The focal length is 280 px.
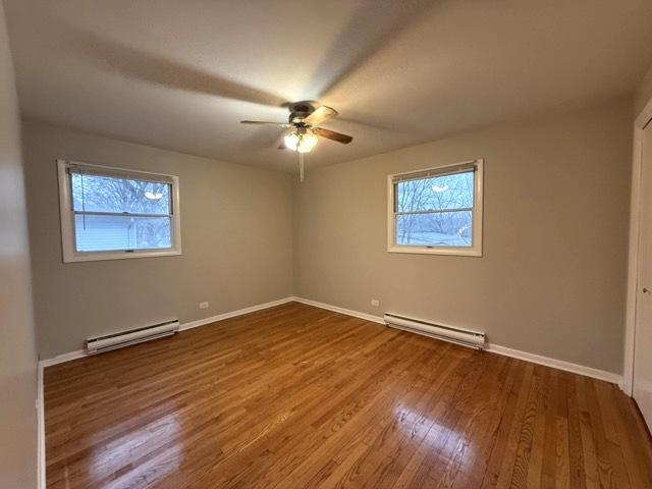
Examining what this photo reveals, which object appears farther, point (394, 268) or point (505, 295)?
point (394, 268)

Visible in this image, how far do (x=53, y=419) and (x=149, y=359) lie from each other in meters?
0.95

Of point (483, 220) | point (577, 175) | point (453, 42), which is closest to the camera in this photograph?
point (453, 42)

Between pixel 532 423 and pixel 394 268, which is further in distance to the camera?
pixel 394 268

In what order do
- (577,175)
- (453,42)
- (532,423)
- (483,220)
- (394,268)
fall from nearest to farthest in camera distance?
(453,42) → (532,423) → (577,175) → (483,220) → (394,268)

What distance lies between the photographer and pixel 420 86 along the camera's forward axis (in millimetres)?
2084

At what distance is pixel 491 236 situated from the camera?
118 inches

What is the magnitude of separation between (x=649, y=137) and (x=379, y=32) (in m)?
2.13

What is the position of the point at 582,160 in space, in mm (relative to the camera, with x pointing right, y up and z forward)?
(2304, 756, 2488)

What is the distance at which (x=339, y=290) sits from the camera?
14.8 ft

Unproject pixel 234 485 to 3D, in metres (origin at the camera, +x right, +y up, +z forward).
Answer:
(-0.49, -1.29, 1.48)

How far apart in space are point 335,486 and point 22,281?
2.17m

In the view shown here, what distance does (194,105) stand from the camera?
236 cm

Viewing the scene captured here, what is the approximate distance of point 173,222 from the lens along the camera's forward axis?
3.72m

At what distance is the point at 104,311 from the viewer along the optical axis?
125 inches

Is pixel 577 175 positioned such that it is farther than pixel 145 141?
No

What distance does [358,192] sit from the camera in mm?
4172

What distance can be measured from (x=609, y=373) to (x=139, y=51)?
435 cm

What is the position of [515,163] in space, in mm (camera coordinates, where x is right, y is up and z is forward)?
(1931, 823, 2812)

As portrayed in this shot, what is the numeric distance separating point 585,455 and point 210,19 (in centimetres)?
325

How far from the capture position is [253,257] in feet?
15.1

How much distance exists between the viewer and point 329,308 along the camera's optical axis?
4.65 metres

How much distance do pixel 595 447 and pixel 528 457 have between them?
0.47 metres
